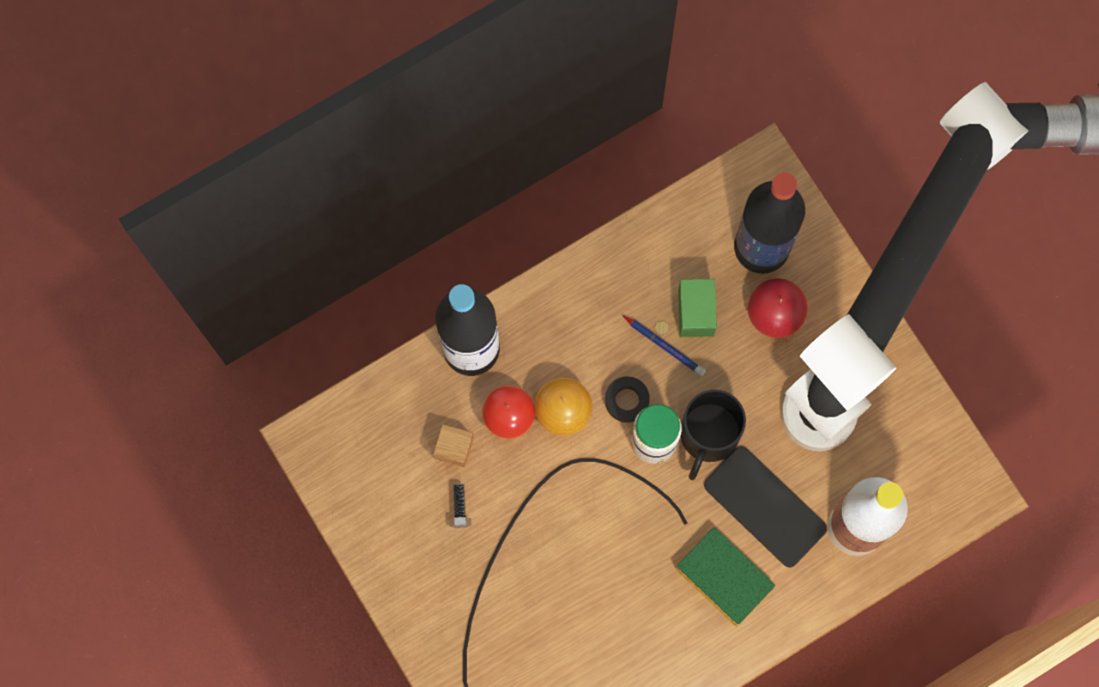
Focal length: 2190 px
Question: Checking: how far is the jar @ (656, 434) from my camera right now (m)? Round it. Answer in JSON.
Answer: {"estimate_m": 2.8}

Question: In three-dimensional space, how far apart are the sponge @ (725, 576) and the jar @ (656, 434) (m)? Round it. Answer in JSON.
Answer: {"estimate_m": 0.2}

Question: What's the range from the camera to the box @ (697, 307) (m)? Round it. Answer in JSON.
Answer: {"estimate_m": 2.9}

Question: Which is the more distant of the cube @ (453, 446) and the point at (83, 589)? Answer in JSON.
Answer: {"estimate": "point at (83, 589)"}

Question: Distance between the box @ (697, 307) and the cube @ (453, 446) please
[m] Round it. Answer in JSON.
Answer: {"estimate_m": 0.4}

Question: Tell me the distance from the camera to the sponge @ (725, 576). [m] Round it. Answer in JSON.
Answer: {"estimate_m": 2.8}

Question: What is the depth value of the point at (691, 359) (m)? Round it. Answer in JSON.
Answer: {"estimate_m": 2.9}

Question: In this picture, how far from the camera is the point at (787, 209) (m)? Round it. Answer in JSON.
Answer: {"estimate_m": 2.7}

